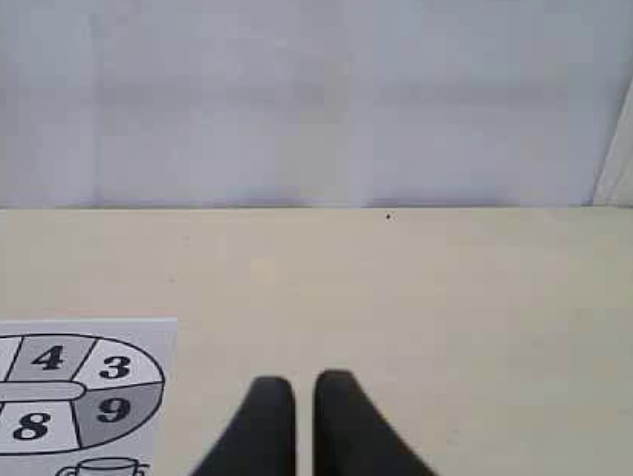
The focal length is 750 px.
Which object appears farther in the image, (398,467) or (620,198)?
(620,198)

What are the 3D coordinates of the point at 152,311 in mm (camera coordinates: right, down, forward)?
(-121, 54, 547)

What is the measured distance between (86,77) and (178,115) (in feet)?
0.278

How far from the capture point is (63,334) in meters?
0.516

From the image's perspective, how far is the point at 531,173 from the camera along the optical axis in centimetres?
72.4

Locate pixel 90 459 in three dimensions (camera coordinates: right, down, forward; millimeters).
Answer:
(-125, 123, 410)

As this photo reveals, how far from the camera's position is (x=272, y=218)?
0.701 m

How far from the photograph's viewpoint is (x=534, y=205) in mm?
740

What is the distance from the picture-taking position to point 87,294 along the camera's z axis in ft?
1.850

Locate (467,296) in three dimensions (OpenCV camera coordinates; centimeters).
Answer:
(11.5, 4.5, 58.3)

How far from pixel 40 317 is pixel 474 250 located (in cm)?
35.7

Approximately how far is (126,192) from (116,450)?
1.116 ft

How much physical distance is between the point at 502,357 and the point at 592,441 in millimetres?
86

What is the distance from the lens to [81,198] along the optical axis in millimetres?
707

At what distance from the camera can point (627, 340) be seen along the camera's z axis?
0.535 metres

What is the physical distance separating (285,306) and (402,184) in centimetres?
22.0

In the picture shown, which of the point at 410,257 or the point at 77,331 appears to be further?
the point at 410,257

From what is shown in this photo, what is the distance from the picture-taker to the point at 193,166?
69.8cm

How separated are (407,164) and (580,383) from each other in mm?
287

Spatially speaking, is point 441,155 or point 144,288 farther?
point 441,155

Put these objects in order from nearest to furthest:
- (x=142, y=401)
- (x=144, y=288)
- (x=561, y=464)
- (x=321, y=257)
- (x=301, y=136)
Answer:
(x=561, y=464) < (x=142, y=401) < (x=144, y=288) < (x=321, y=257) < (x=301, y=136)

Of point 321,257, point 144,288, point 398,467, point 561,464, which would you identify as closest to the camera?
point 398,467

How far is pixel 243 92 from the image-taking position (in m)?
0.667
